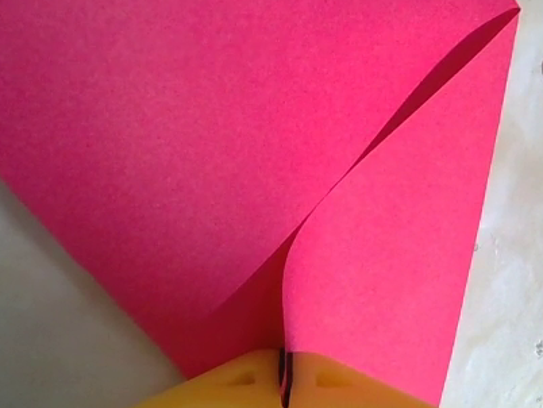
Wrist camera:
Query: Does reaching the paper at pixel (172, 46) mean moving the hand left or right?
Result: Left.
